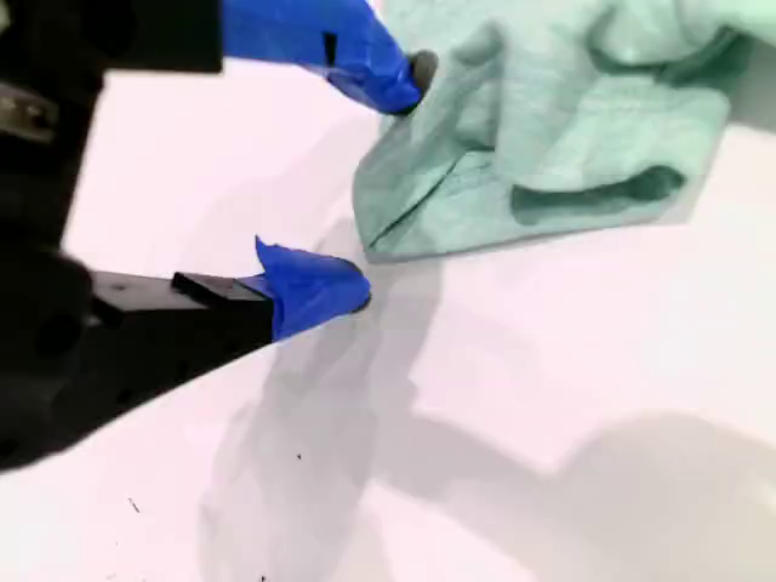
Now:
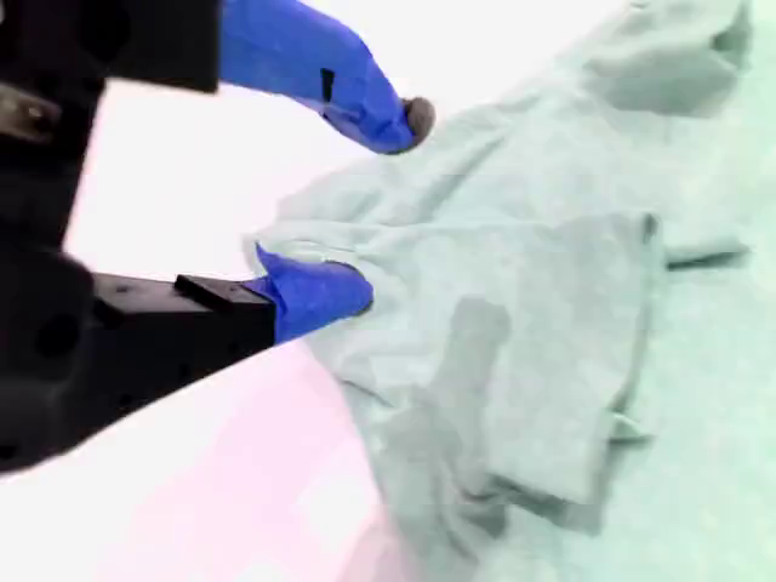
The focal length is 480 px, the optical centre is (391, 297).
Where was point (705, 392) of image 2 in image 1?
out of view
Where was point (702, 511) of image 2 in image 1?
out of view
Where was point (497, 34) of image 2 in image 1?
out of view
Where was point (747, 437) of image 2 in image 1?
out of view
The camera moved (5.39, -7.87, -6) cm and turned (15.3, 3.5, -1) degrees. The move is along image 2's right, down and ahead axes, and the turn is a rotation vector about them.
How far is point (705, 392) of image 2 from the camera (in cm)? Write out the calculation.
Match in image 1: out of view, so can't triangulate
Estimated depth ≈ 11.4 cm
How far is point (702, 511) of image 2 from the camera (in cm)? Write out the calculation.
Match in image 1: out of view, so can't triangulate
Estimated depth ≈ 10.7 cm
